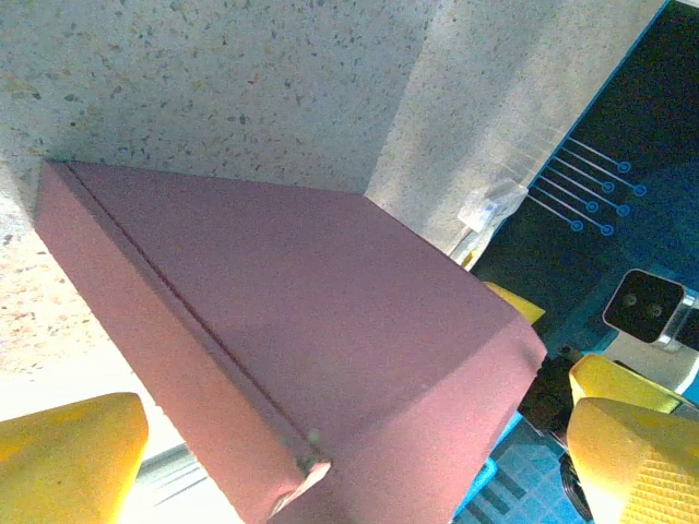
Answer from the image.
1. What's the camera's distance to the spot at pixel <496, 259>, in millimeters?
753
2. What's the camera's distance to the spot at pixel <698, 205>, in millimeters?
613
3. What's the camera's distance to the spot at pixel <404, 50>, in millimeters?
235
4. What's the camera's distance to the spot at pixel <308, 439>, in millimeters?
90
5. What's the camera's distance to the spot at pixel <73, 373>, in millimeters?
203
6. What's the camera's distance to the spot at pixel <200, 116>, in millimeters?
167
